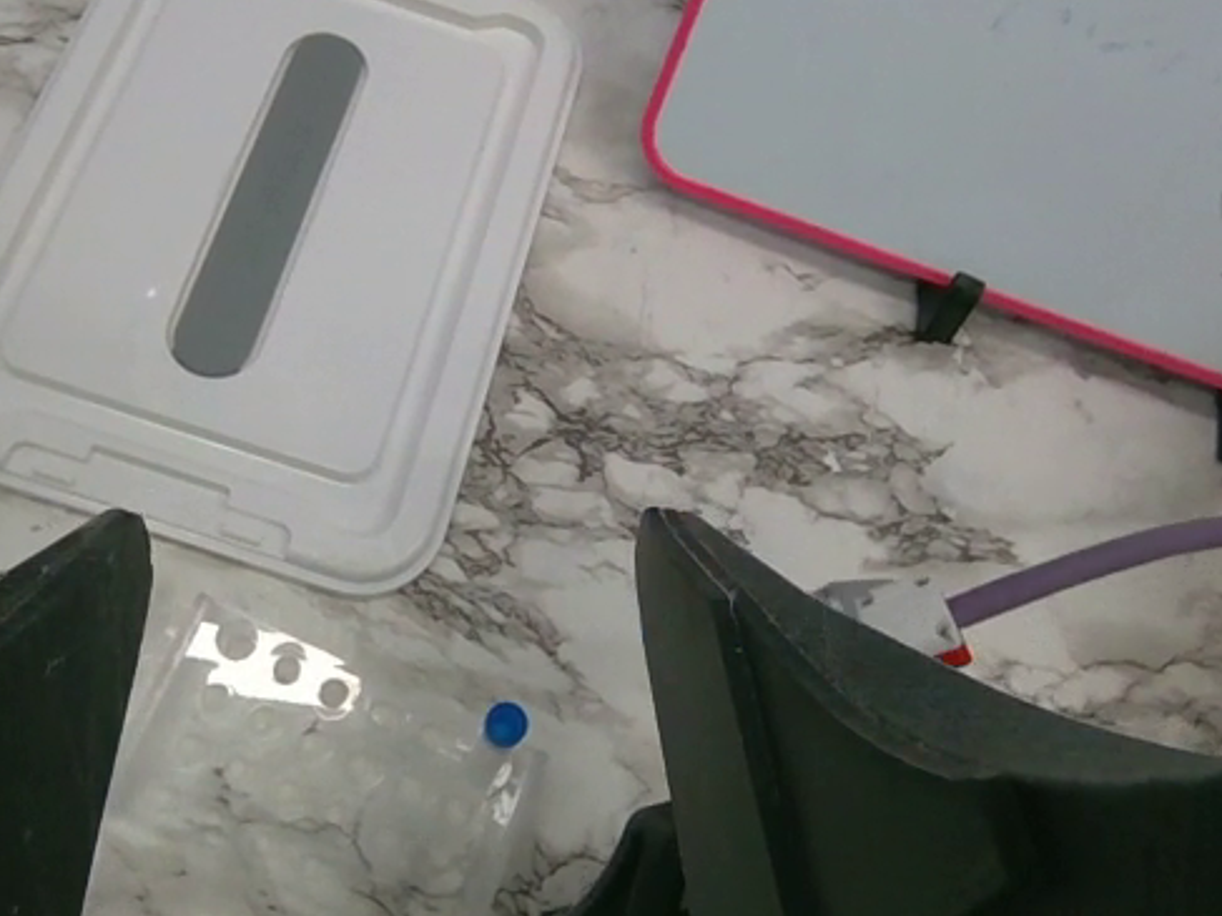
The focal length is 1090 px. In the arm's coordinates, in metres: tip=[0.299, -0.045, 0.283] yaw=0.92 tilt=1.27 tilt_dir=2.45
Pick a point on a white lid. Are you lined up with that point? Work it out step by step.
White lid: at (244, 272)
Going straight down, the gripper lands at: (321, 728)
Error right in the picture: about -0.039 m
Error up in the picture: about 0.173 m
Picture right, in the arm's axes = (cos(yaw), sin(yaw)) = (cos(0.92), sin(0.92)) = (0.606, 0.796)
Picture up, in the arm's axes = (-sin(yaw), cos(yaw)) = (-0.796, 0.606)
Move = error right * picture right + error up * picture up = -0.039 * (0.606, 0.796) + 0.173 * (-0.796, 0.606) = (-0.161, 0.074) m
Target = tip + move = (0.299, -0.045) + (-0.161, 0.074) = (0.138, 0.029) m
Distance to move = sqrt((-0.161)^2 + 0.074^2) = 0.177 m
Lined up (within 0.02 m)? 0.177 >= 0.02, so no
